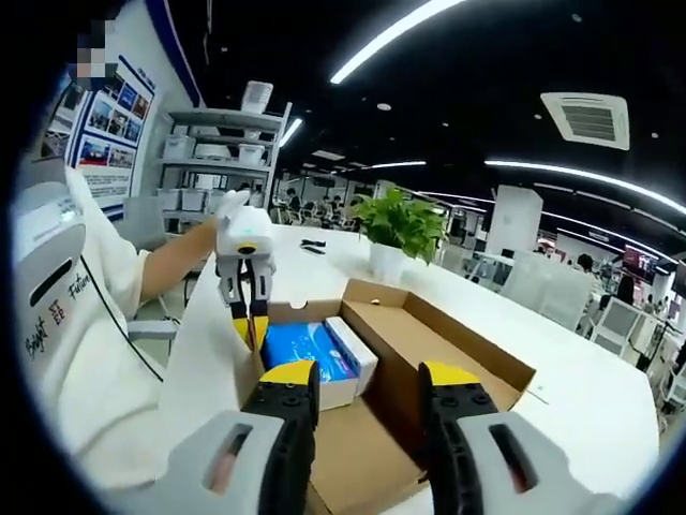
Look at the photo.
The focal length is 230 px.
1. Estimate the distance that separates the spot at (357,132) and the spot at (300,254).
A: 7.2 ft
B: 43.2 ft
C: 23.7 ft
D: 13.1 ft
D: 13.1 ft
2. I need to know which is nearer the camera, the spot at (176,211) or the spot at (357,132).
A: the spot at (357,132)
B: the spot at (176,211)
B: the spot at (176,211)
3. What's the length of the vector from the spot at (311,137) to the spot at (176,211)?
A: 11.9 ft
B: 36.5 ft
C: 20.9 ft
A: 11.9 ft
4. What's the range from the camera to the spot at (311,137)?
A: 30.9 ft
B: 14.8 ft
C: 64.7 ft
B: 14.8 ft
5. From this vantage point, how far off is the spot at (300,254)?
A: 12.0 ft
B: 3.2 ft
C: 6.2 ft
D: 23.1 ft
B: 3.2 ft
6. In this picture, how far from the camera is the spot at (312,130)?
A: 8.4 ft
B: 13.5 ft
B: 13.5 ft
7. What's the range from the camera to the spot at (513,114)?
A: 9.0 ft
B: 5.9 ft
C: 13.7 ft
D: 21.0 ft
B: 5.9 ft
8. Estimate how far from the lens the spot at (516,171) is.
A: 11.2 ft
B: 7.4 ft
A: 11.2 ft
